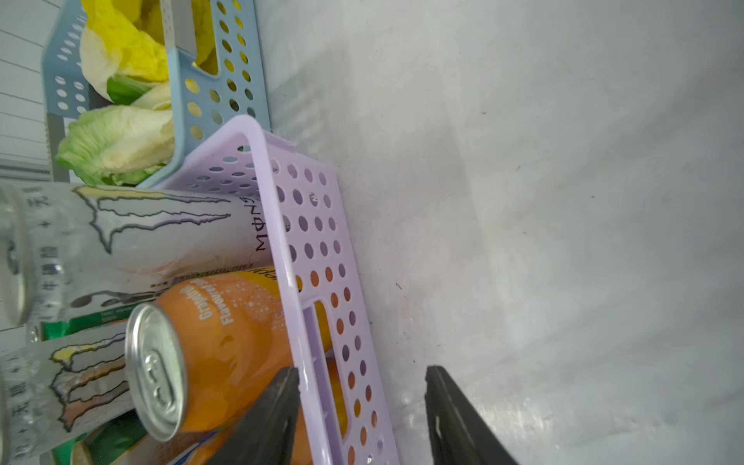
Operator: If the items were listed from top to bottom as they appear in the image, would the silver-white can at pixel column 99, row 247 come before the orange can at pixel column 207, row 343?
Robot: yes
Operator: Was the camera aimed too far left to have the orange can at pixel column 207, row 343 centred?
Robot: no
